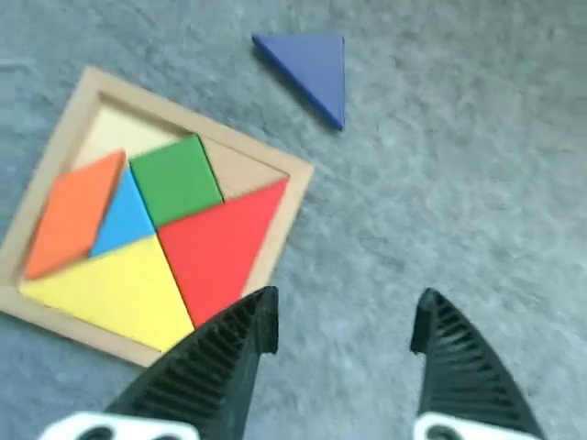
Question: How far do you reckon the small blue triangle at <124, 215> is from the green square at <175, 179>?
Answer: About 0.029 m, straight-line.

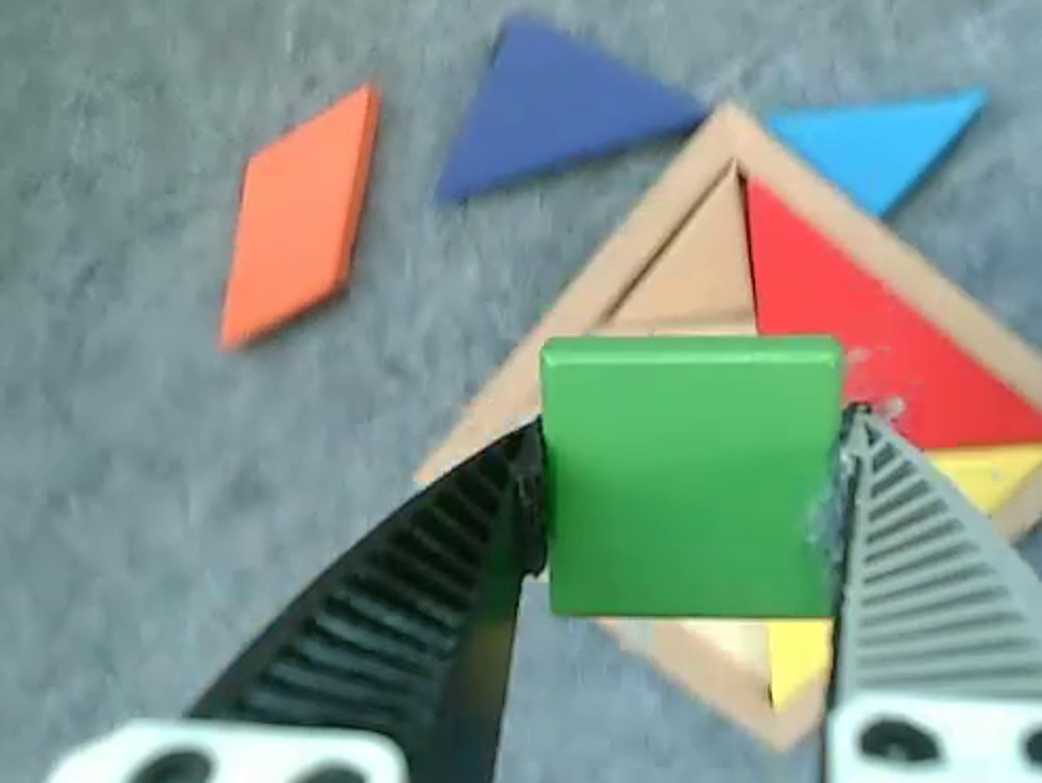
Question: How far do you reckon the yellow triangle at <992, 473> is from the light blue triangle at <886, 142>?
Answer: About 0.081 m, straight-line.

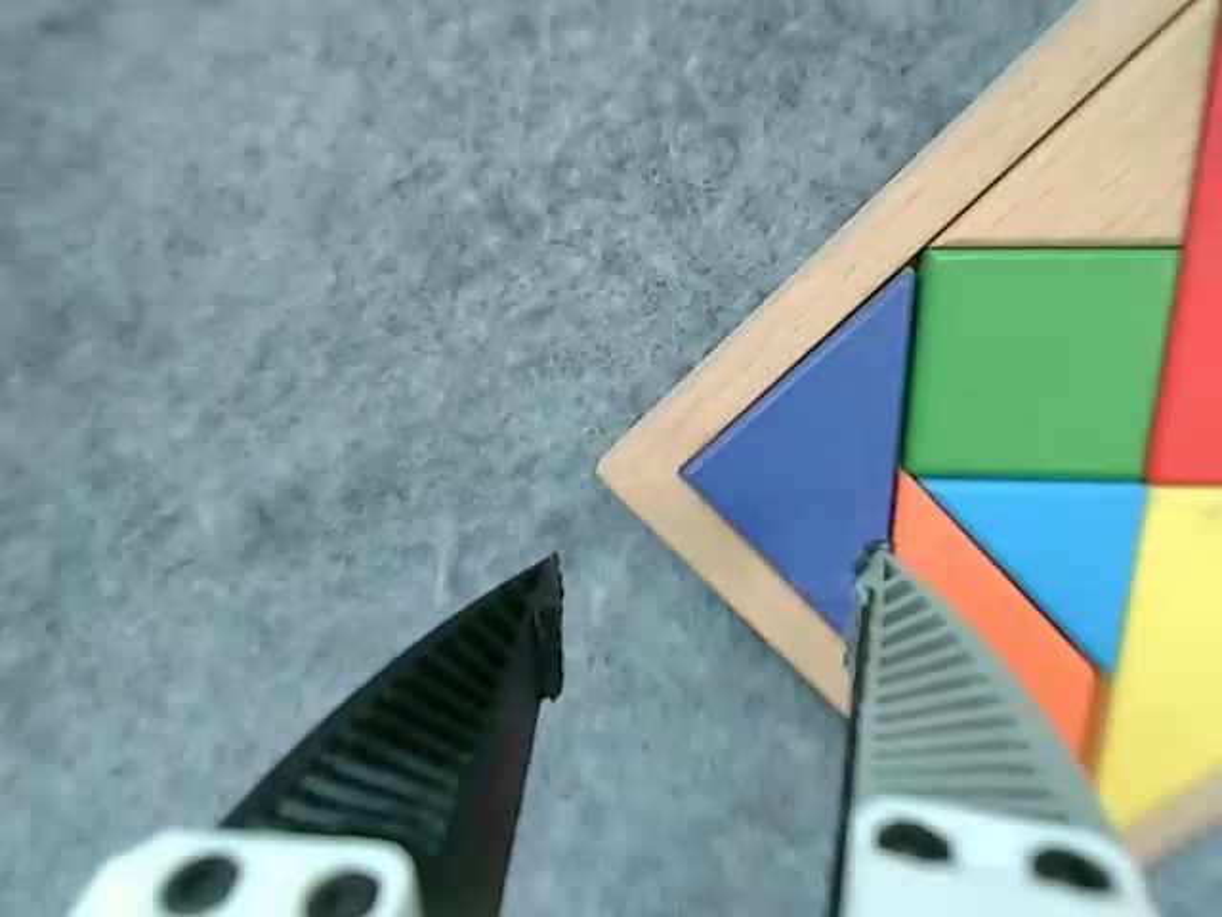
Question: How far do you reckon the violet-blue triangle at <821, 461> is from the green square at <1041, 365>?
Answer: About 0.035 m, straight-line.

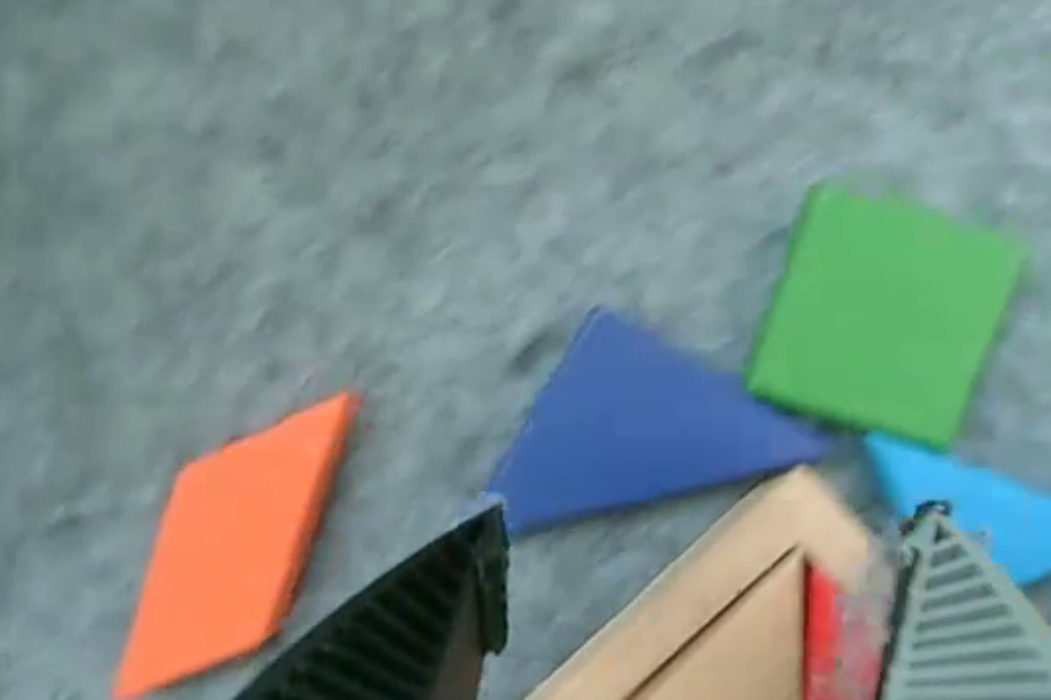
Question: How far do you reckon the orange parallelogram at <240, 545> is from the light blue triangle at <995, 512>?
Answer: About 0.130 m, straight-line.

